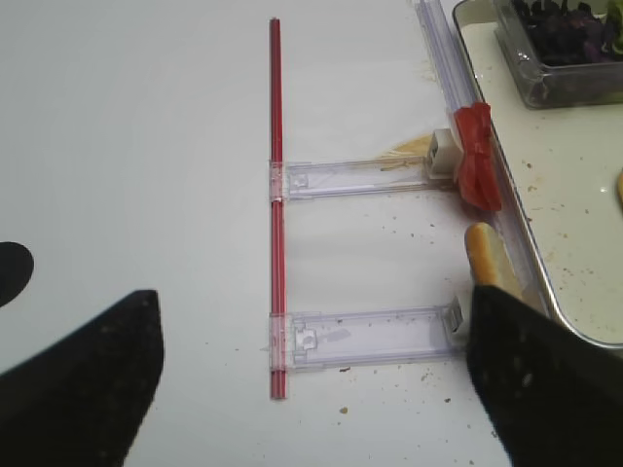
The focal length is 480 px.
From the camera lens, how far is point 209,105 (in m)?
0.448

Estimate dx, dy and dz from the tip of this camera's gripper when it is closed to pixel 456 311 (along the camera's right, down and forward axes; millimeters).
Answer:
(90, 36, 184)

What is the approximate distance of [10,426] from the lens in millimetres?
63

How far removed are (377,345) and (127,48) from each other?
392mm

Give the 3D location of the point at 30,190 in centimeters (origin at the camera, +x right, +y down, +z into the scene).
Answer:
(-23.7, -1.8, 40.4)

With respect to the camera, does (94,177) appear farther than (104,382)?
Yes

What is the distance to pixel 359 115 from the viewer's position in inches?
17.32

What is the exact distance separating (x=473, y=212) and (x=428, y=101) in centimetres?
12.9

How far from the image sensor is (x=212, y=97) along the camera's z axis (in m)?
0.454

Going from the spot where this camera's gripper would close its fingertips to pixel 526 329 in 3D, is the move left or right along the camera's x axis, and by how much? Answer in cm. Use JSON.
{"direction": "right", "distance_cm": 4.1}

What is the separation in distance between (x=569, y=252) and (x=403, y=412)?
0.167 m

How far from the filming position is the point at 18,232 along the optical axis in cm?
38.0

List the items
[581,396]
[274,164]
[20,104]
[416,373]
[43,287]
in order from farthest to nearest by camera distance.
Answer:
1. [20,104]
2. [274,164]
3. [43,287]
4. [416,373]
5. [581,396]

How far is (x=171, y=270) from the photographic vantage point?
0.354 metres

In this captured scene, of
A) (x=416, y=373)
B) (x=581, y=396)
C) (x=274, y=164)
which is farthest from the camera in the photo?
(x=274, y=164)

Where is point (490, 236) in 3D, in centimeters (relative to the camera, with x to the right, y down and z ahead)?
(10.5, 1.5, 28.4)

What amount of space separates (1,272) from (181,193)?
14.2 cm

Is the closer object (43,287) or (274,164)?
(43,287)

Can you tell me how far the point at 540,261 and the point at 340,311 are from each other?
5.45 inches

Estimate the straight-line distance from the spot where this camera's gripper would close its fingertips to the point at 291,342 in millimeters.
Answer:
210

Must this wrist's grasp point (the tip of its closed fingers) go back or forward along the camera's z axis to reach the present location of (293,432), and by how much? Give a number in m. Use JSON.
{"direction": "forward", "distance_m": 0.171}

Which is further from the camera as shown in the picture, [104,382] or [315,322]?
[315,322]

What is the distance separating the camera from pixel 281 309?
1.098 ft

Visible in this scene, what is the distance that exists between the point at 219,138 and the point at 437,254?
213mm

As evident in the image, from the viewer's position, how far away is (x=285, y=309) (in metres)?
0.335

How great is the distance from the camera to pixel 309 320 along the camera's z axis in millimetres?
330

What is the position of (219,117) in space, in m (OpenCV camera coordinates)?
(-0.086, -0.087, 0.440)
